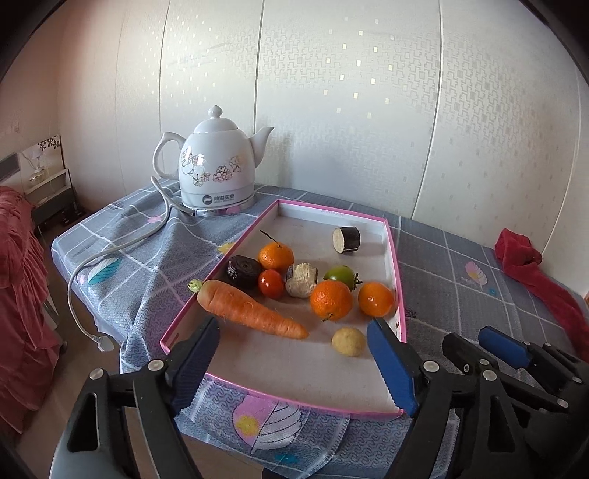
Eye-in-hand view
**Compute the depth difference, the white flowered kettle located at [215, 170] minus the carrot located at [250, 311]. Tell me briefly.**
By about 15.2 cm.

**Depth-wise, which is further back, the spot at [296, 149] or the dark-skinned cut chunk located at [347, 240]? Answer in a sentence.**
The spot at [296, 149] sits farther back.

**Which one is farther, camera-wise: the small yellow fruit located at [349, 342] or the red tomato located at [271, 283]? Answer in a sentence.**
The farther one is the red tomato.

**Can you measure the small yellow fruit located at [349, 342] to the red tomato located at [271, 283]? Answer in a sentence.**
I get 9.3 cm.

